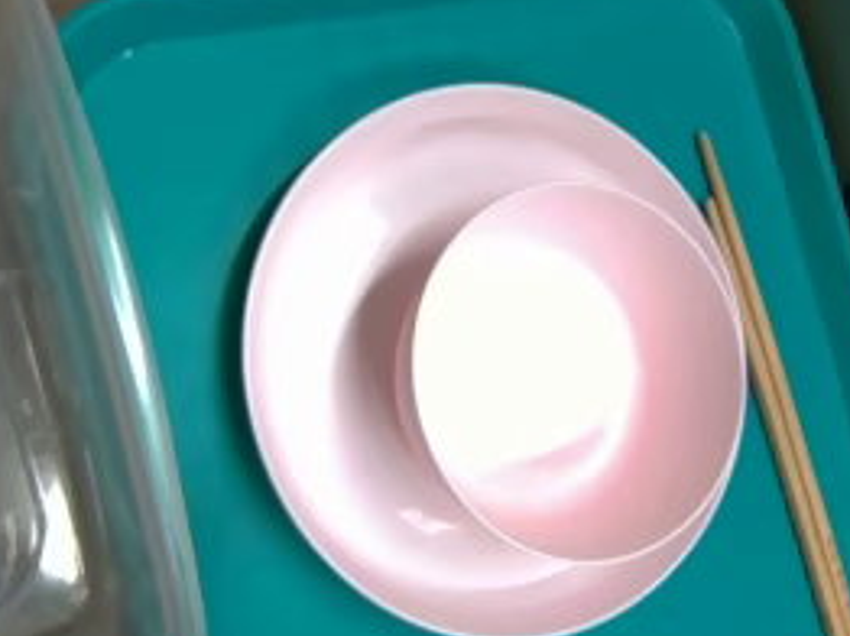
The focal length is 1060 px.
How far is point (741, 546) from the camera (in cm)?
40.4
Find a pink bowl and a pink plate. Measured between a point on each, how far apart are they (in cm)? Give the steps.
Pink bowl: at (579, 355), depth: about 37.8 cm
Pink plate: at (478, 141), depth: about 36.5 cm
Difference in the image plane: about 8.2 cm
Depth difference = 37.8 - 36.5 = 1.3 cm
Distance = sqrt(difference in the image plane^2 + depth difference^2) = sqrt(8.2^2 + 1.3^2) = 8.3 cm
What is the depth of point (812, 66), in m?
0.438
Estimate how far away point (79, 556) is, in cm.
30.5
